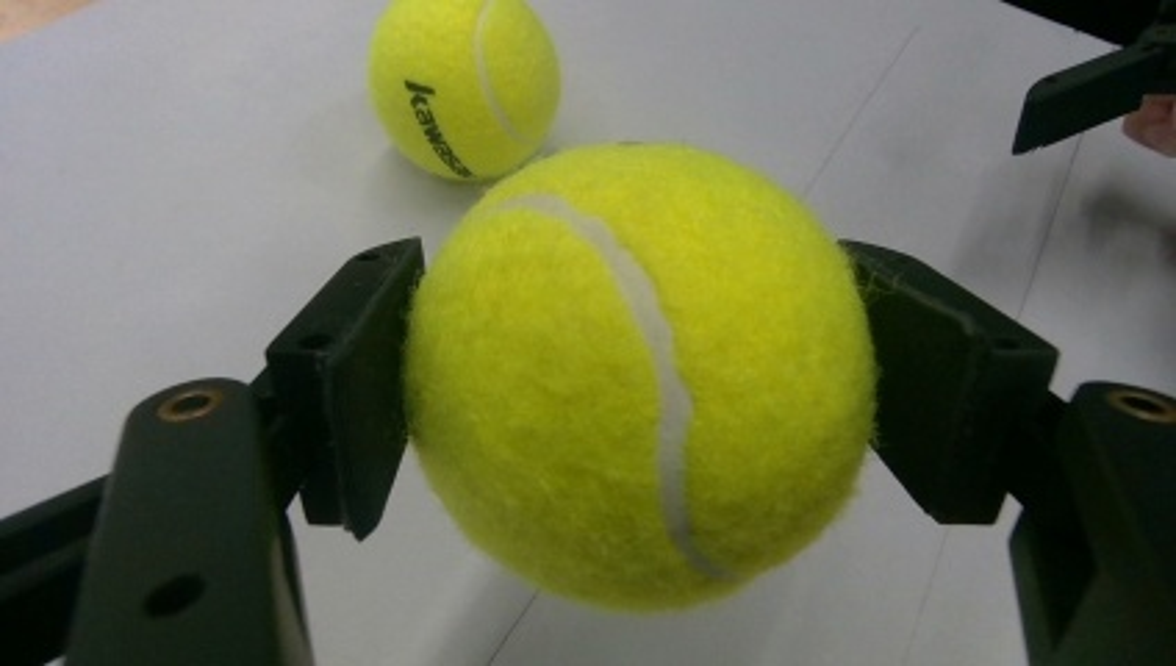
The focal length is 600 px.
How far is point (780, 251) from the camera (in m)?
0.076
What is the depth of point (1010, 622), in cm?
17.0
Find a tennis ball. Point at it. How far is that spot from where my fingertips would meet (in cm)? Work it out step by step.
Where the fingertips would meet: pixel (614, 307), depth: about 10.8 cm
Tennis ball: pixel (639, 353), depth: about 7.1 cm
Ahead = object depth - fingertip depth = 7.1 - 10.8 = -3.7 cm
Right of the fingertips: about 0.1 cm
Down from the fingertips: about 0.7 cm
Distance = sqrt(ahead^2 + right^2 + down^2) = sqrt((-3.7)^2 + 0.1^2 + 0.7^2) = 3.8 cm
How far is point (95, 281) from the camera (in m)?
0.193
